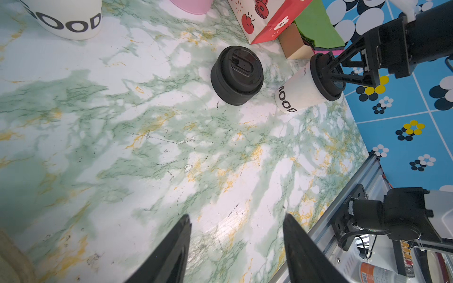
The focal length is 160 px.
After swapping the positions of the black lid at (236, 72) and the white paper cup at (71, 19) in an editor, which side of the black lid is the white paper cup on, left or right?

right

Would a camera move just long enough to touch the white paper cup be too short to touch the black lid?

yes

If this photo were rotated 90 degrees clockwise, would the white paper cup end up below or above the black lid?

above

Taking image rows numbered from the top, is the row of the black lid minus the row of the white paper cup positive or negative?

positive

